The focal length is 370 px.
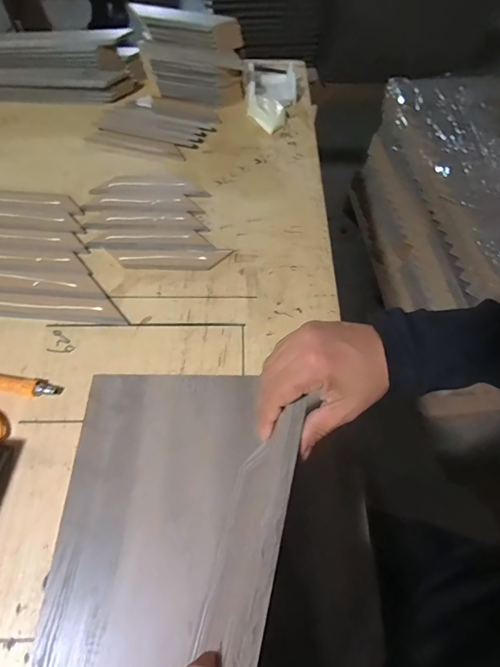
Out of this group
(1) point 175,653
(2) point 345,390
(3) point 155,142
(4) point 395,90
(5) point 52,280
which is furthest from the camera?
(4) point 395,90

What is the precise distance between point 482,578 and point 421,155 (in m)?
1.184

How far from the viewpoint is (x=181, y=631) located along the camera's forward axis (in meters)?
0.394

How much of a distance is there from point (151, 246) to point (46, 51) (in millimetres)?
549

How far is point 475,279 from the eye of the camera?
0.990 metres

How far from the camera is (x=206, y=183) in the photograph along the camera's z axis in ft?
2.390

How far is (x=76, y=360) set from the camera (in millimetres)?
553

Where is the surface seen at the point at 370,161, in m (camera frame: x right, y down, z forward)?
(0.488, -0.694, 1.500)

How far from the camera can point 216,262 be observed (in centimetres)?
64.0

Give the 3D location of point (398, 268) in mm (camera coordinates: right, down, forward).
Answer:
(551, -242, 1374)

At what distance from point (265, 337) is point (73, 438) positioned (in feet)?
1.002

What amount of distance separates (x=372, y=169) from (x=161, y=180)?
109.7 centimetres

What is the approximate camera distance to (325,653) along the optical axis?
421 millimetres

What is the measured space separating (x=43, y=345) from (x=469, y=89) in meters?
1.564

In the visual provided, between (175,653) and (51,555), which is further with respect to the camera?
(51,555)

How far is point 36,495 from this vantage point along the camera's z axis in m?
0.469

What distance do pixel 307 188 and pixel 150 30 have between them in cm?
45.9

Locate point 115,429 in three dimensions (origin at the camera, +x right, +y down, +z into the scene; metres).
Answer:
(-0.180, 0.129, 0.498)

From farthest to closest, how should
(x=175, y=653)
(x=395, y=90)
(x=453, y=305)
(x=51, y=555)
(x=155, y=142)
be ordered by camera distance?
(x=395, y=90) > (x=453, y=305) > (x=155, y=142) > (x=51, y=555) > (x=175, y=653)

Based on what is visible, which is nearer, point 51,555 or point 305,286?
point 51,555

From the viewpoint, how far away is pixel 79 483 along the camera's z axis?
0.466m

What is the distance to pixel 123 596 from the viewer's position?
1.349 ft

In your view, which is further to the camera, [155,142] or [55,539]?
[155,142]
